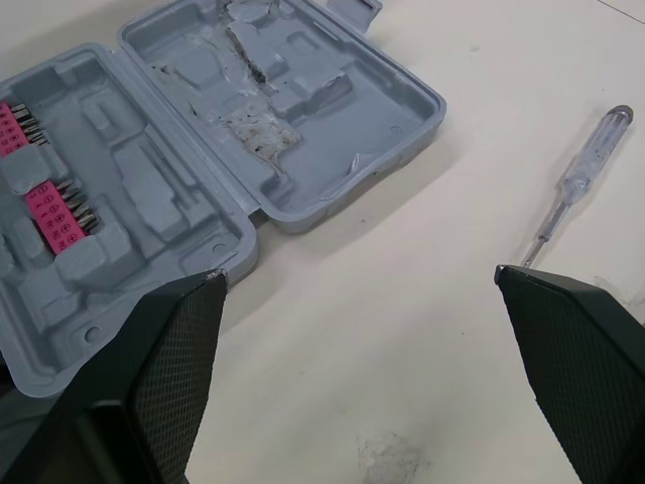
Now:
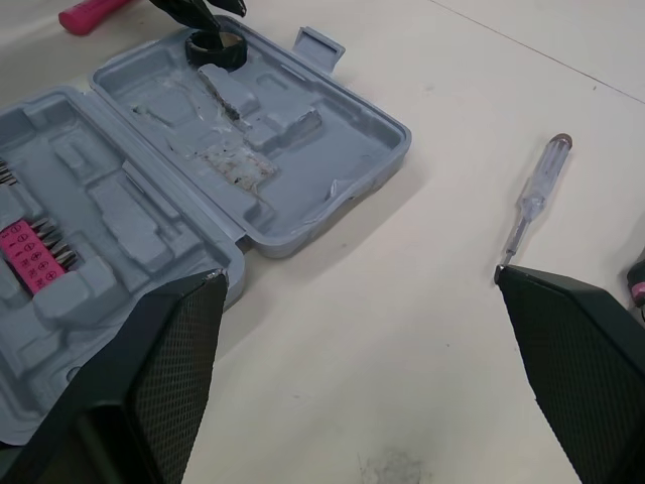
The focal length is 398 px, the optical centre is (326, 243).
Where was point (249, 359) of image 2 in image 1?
[256, 334]
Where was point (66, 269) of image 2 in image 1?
[87, 232]
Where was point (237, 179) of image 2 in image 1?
[258, 148]
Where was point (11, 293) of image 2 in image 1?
[36, 253]
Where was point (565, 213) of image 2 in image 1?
[615, 200]
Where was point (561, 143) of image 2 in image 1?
[619, 117]
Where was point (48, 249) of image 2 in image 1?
[71, 212]
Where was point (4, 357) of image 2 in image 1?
[30, 313]
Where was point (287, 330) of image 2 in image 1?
[297, 307]
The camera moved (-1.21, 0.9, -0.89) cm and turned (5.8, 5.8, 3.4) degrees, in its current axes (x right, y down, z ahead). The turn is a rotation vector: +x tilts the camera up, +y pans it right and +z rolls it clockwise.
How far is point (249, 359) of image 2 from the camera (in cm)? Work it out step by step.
Match in image 1: (256, 334)
Lens distortion: small
Without the rotation = (256, 334) rotated by (-5.8, -5.8, -3.4) degrees = (218, 386)
Parallax in x = 218 - 249 = -31 px
Pixels from centre = 218 - 326 = -108 px
Depth = (focal length * move right - pixels from centre * move ahead) / parallax = (398 * (-1.21) - (-108) * (-0.89)) / (-31) = (-481.58 - 96.12) / (-31) = -577.7 / (-31) = 18.6 cm
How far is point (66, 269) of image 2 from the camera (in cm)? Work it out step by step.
Match in image 1: (87, 232)
Lens distortion: small
Without the rotation = (87, 232) rotated by (-5.8, -5.8, -3.4) degrees = (28, 290)
Parallax in x = 28 - 66 = -38 px
Pixels from centre = 28 - 326 = -298 px
Depth = (focal length * move right - pixels from centre * move ahead) / parallax = (398 * (-1.21) - (-298) * (-0.89)) / (-38) = (-481.58 - 265.22) / (-38) = -746.8 / (-38) = 19.7 cm
